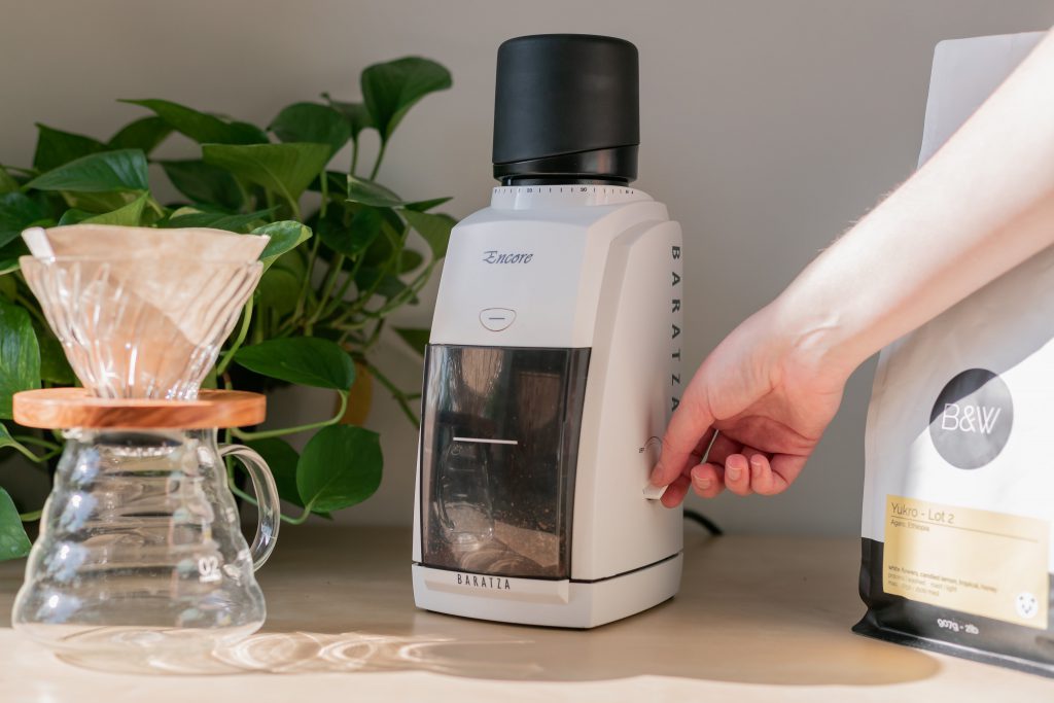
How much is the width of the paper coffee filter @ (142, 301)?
10.2 centimeters
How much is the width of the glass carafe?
13.3 centimeters
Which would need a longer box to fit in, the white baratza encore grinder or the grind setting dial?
The white baratza encore grinder
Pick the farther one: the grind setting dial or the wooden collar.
The grind setting dial
